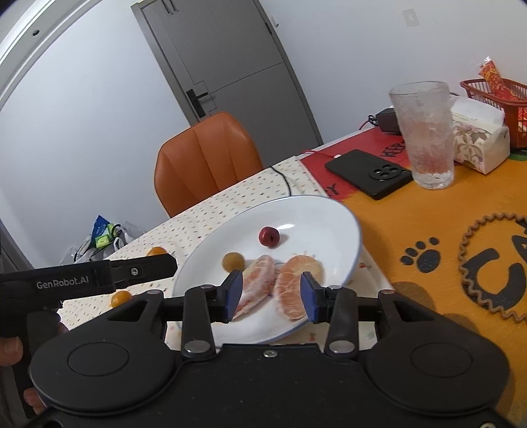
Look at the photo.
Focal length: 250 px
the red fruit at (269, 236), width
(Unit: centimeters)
2.5 centimeters wide.
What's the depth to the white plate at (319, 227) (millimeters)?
About 275 millimeters.
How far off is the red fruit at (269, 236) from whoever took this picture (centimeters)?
Looks like 29.4 centimeters.
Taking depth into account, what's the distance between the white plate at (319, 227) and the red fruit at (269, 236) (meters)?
About 0.060 meters.
